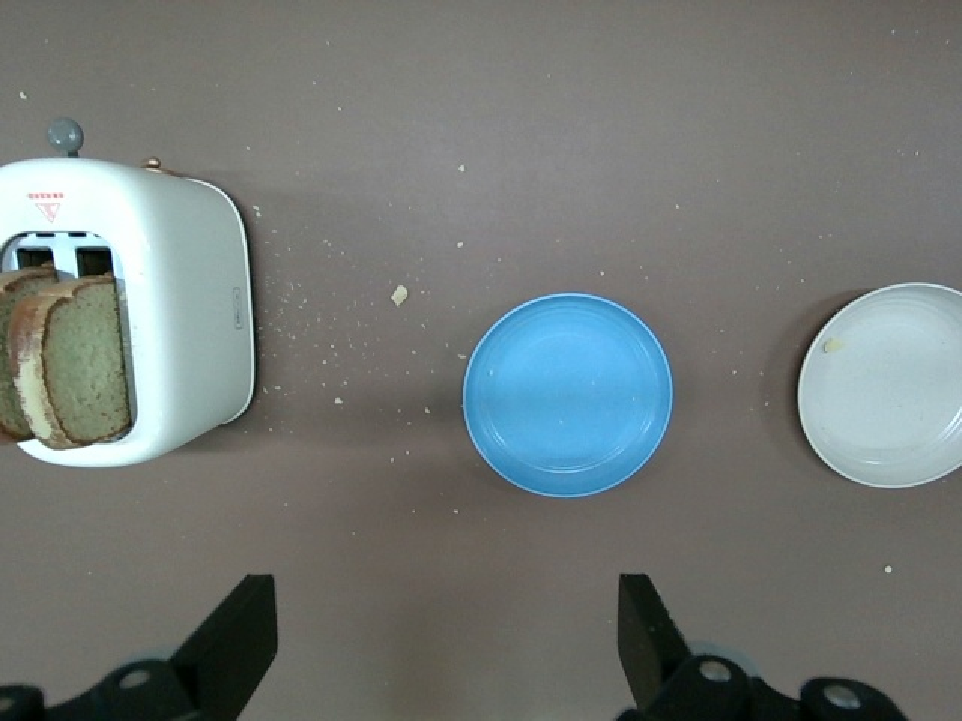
Query: Seen through the back of a slide of this image, which side holds the toaster, right or left?
Result: Right.
Query: To tow the toaster closer to the centre of the photo, which side of it should the rope be tied to, right or left?
Result: Right.
